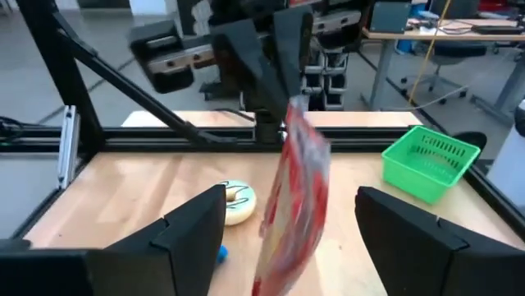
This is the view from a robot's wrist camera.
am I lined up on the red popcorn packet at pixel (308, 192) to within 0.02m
Yes

